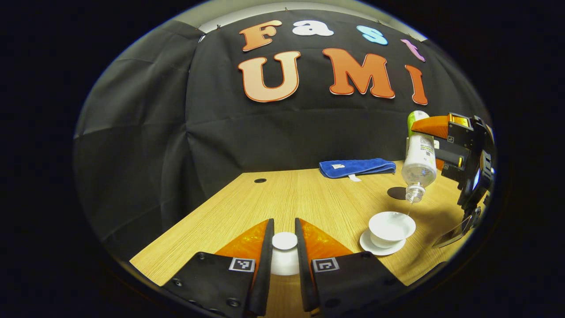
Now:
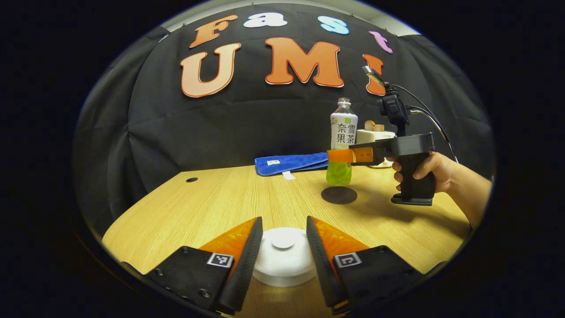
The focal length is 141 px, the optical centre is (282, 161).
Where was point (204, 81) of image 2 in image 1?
[269, 87]
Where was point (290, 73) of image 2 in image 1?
[350, 85]
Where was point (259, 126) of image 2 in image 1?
[325, 132]
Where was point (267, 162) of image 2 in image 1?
[333, 166]
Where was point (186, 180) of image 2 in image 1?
[254, 180]
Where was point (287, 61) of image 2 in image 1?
[346, 72]
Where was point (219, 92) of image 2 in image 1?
[286, 99]
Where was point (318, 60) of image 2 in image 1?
[371, 72]
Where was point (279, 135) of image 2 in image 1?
[343, 141]
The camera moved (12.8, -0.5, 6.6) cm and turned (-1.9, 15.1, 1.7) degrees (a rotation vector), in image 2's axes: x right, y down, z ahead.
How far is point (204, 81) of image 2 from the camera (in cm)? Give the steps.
In image 1: (269, 87)
Lens distortion: too large to triangulate
Depth ≈ 47.0 cm
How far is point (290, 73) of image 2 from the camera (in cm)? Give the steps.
In image 1: (350, 85)
Lens distortion: too large to triangulate
Depth ≈ 50.1 cm
